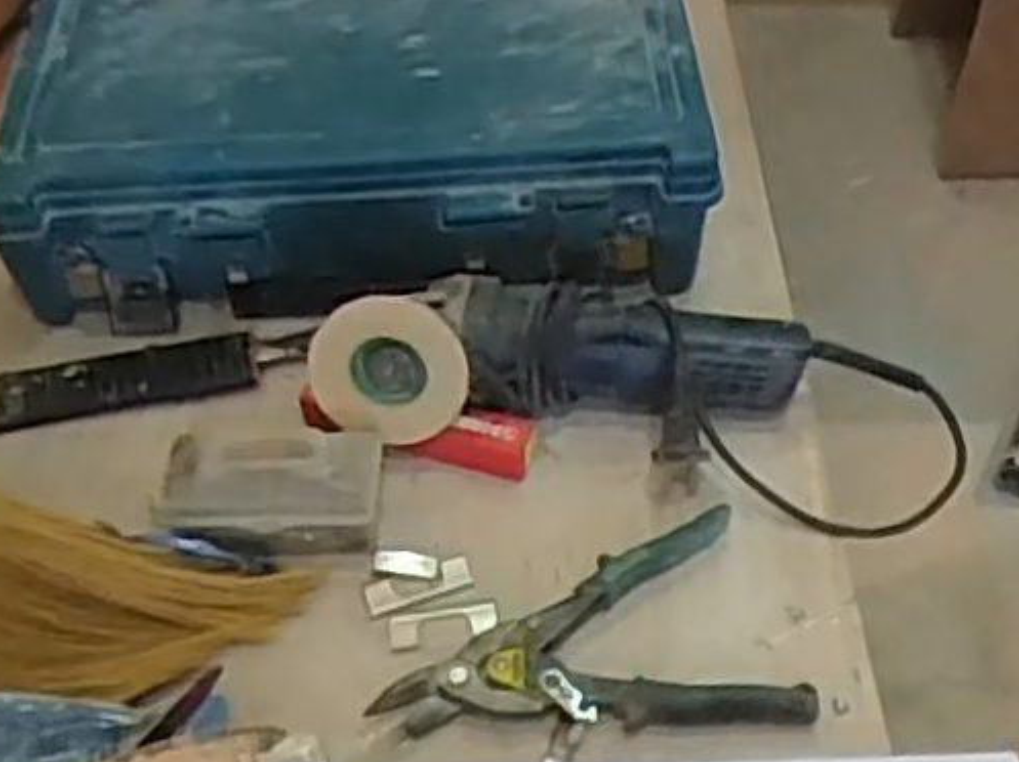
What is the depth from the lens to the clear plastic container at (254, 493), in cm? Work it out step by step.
Opposite edges: (157, 493), (381, 493)
Actual size parallel to the image plane: about 13.5 cm
Size in pixels = 381 - 157 = 224 px
Focal length: about 1330 px
Depth = focal length * actual size / size in pixels = 1330 * 13.5 / 224 = 80.2 cm
